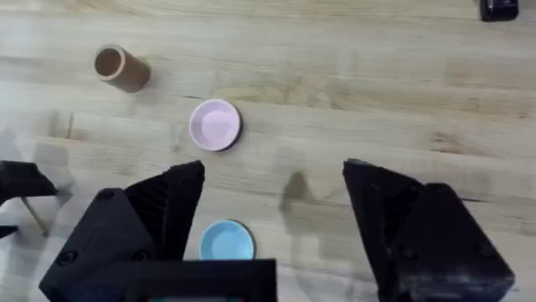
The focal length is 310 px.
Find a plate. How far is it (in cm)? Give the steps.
Pixel: (216, 124)
Opposite edges: (189, 125), (242, 125)
Size in the image = 242 - 189 = 53 px
True size ~ 8.3 cm
Depth = focal length * true size / size in the image = 310 * 8.3 / 53 = 48.5 cm
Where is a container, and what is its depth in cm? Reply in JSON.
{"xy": [121, 69], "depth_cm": 44.9}
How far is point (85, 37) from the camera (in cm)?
54.0
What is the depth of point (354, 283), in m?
0.402
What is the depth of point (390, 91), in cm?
43.0
